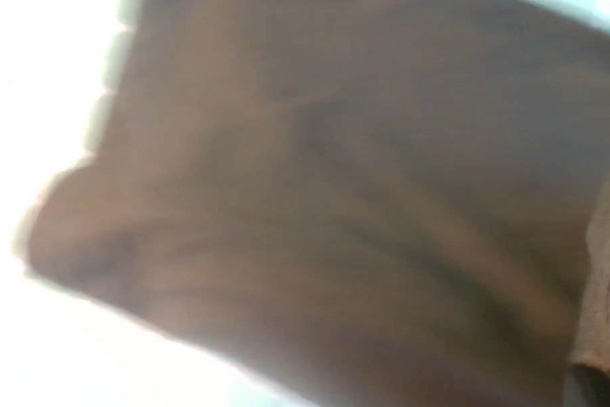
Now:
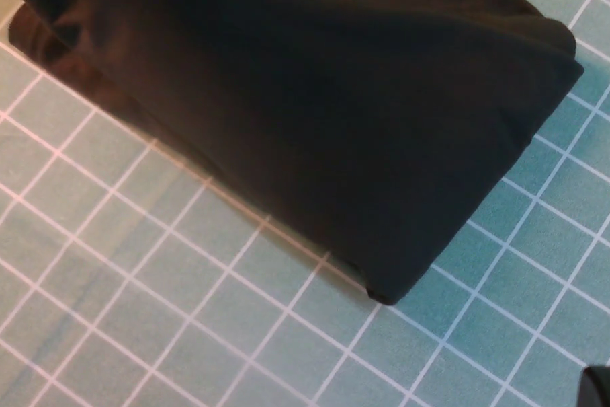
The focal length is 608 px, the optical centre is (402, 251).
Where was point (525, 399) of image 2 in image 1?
out of view
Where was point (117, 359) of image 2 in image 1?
out of view
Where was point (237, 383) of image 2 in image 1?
out of view
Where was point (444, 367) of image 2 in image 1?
out of view
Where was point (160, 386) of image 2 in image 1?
out of view
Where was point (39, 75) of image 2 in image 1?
[60, 294]
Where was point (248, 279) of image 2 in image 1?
out of view
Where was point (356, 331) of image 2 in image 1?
out of view
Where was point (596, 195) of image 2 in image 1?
out of view
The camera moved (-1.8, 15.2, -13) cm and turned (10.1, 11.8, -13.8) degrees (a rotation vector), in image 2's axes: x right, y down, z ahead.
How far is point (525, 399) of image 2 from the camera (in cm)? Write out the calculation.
Match in image 1: out of view, so can't triangulate
Estimated depth ≈ 39.6 cm
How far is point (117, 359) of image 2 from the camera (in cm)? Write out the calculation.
Match in image 1: out of view, so can't triangulate
Estimated depth ≈ 39.3 cm
